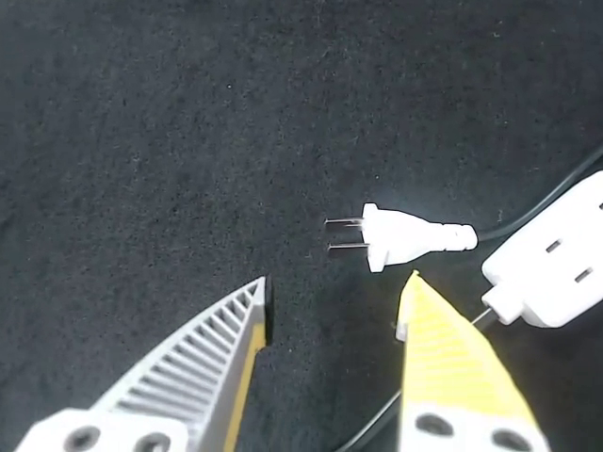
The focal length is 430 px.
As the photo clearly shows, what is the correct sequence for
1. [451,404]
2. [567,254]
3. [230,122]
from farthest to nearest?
[230,122] > [567,254] > [451,404]

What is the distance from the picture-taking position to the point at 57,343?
17.1cm

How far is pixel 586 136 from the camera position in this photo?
0.160m

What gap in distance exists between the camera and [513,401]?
82 millimetres

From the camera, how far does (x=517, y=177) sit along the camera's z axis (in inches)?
6.29

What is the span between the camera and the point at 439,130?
16.8cm

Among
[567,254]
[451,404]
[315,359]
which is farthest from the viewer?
[315,359]

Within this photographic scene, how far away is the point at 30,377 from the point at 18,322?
2.3 cm

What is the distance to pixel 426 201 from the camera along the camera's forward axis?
0.533 feet

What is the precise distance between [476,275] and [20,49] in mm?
228

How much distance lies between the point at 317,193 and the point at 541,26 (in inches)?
4.38

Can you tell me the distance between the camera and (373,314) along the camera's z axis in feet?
0.513

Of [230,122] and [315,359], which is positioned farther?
[230,122]

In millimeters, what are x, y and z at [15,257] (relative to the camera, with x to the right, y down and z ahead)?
(-117, 15, 182)

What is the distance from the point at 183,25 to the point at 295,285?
128mm

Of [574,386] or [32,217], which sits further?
[32,217]

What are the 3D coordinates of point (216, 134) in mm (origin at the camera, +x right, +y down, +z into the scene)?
(-32, -37, 181)

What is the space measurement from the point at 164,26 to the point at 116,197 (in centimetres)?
8.2

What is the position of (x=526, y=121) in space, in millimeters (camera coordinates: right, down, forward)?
(89, -38, 164)

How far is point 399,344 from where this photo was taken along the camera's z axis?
0.501 ft

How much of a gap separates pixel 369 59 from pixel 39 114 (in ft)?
0.491

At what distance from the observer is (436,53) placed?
0.573ft

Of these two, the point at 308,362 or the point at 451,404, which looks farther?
the point at 308,362
